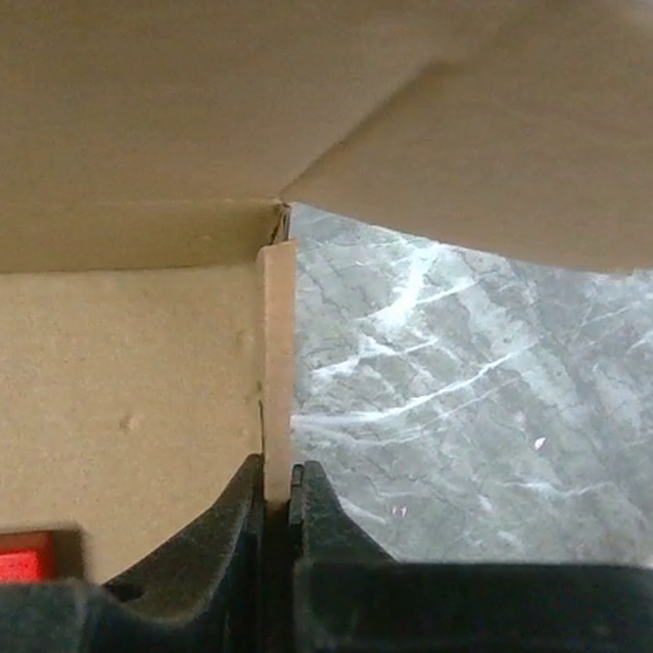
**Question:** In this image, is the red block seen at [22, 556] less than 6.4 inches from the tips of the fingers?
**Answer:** yes

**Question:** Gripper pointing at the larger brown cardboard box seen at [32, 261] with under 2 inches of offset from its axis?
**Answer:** no

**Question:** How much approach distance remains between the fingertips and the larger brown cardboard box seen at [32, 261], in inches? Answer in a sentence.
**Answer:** The gripper's remaining advance to be level with the larger brown cardboard box seen at [32, 261] is 1.1 inches.

